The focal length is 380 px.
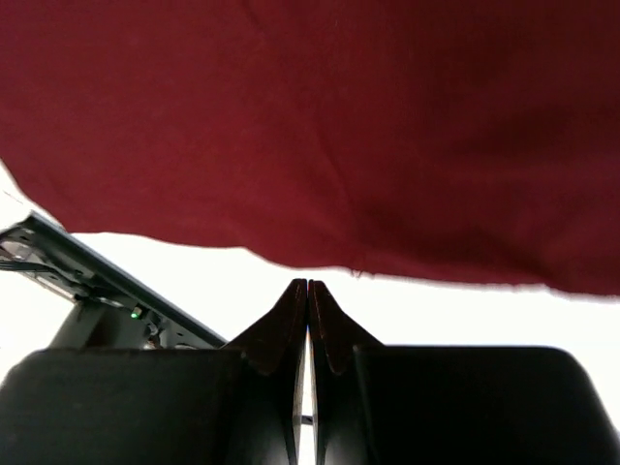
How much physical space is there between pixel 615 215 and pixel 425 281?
8.0 cm

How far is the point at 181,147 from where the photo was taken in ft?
0.49

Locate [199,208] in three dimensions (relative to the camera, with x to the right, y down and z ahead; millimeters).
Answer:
(-51, -10, 180)

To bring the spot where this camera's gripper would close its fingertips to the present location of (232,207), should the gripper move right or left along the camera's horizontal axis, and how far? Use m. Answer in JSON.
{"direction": "left", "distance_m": 0.034}

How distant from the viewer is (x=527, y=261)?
0.15 meters

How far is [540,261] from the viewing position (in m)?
0.15

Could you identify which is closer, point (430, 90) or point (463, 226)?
point (430, 90)

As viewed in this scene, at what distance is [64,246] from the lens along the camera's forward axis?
0.24 metres

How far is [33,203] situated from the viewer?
21.6 cm

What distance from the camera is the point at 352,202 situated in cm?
15.2

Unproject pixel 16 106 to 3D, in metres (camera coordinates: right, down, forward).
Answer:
(-0.115, -0.050, 0.150)

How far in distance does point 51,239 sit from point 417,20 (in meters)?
0.24

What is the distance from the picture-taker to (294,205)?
161mm

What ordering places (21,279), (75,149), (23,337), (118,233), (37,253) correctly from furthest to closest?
(23,337), (21,279), (37,253), (118,233), (75,149)

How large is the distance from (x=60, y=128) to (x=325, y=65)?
0.12 meters

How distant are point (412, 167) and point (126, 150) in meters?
0.11

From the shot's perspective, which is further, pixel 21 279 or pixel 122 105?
pixel 21 279

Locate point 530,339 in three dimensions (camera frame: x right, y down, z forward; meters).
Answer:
(0.123, 0.060, 0.207)

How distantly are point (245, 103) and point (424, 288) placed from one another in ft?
0.41

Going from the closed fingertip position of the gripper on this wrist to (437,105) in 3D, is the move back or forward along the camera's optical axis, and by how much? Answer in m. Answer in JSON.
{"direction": "back", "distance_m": 0.038}

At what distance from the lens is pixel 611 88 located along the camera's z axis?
96 mm

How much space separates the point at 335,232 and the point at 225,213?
0.171ft

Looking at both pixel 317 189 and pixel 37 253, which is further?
pixel 37 253

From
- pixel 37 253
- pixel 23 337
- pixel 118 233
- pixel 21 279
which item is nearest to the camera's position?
pixel 118 233

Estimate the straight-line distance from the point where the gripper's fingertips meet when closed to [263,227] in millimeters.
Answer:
43

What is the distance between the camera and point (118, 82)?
12.9 centimetres

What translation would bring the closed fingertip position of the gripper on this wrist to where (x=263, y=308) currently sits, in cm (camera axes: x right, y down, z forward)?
(-2.9, 3.1, 10.8)
